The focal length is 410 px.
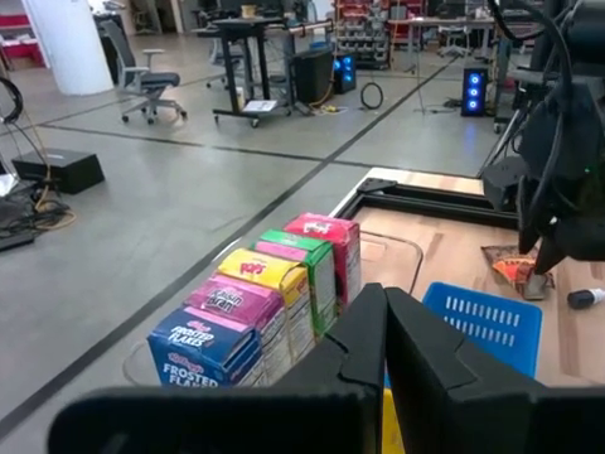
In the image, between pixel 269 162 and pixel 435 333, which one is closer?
pixel 435 333

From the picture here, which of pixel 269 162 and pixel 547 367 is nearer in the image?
pixel 547 367

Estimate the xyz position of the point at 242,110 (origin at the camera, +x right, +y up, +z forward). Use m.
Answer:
(-0.605, 1.200, 4.300)

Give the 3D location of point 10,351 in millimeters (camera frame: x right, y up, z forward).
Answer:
(-1155, -495, 1739)

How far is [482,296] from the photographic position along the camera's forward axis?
406 millimetres

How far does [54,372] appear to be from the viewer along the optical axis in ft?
5.275

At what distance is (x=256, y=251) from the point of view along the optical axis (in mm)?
385

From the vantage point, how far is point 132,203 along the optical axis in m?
2.840

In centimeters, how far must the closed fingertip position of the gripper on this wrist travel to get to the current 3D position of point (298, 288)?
24.9

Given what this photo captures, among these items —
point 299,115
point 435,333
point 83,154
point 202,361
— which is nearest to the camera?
point 435,333

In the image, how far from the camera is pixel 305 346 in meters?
0.391

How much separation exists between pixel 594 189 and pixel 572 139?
0.074 m

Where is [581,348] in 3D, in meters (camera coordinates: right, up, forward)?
(0.296, -0.129, 0.400)

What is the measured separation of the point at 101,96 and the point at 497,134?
4.888 meters

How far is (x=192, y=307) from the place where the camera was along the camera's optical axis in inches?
12.55

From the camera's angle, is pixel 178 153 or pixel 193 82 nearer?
pixel 178 153

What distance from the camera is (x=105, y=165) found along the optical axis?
3.489 m

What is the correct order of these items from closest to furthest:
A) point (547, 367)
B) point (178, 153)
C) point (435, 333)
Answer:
point (435, 333) → point (547, 367) → point (178, 153)

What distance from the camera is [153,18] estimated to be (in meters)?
6.491

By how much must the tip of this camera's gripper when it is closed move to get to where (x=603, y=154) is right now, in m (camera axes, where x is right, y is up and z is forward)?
(0.213, 0.077, 0.186)

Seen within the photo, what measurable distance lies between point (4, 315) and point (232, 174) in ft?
5.418

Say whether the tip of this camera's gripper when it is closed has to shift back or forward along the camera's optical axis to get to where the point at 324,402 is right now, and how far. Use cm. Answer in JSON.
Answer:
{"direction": "back", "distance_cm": 7.3}

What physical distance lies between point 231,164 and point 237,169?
14.4cm

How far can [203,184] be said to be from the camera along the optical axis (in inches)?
119.17

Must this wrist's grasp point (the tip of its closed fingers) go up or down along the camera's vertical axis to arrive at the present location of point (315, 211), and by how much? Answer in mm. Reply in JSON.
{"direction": "up", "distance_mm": 118}

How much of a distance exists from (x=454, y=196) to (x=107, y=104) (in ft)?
18.183

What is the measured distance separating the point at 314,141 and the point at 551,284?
3292 millimetres
